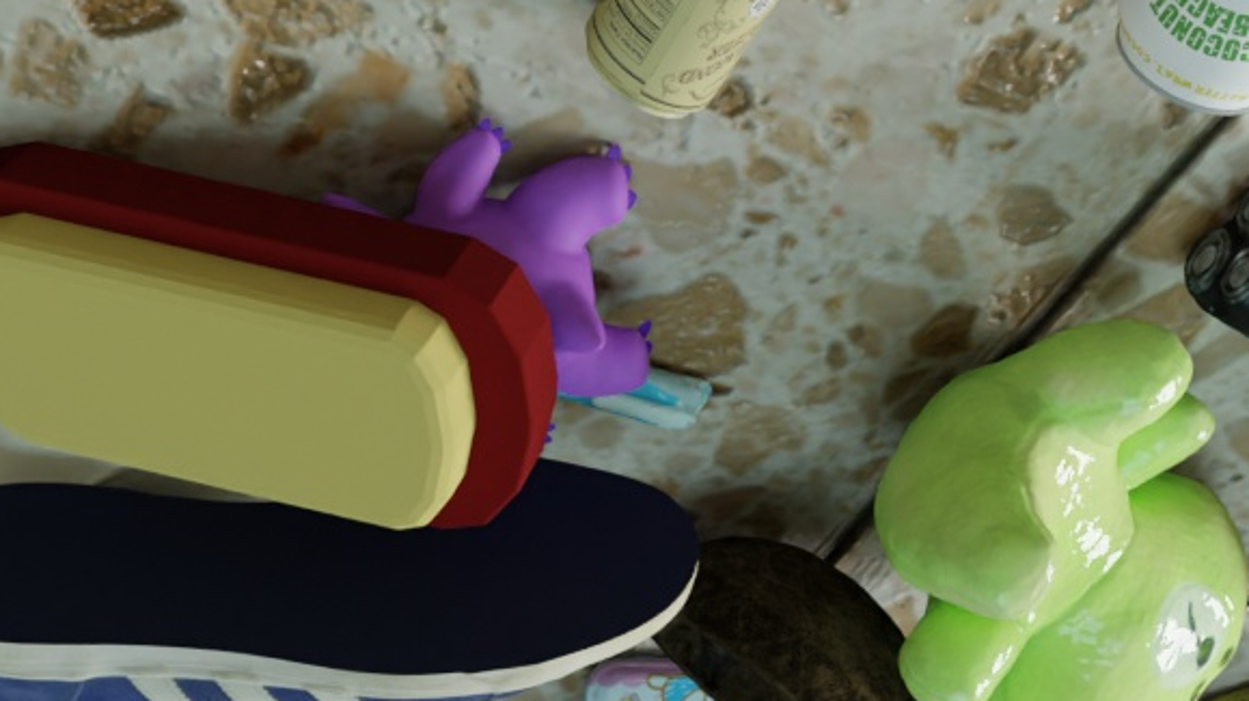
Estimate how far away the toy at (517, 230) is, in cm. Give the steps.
Opposite edges: (585, 154), (585, 399)
True span ≈ 7.1 cm
Span in pixels = 399 - 154 = 245 px
Focal length ≈ 1980 px
Depth = focal length * true span / span in pixels = 1980 * 7.1 / 245 = 57.4 cm
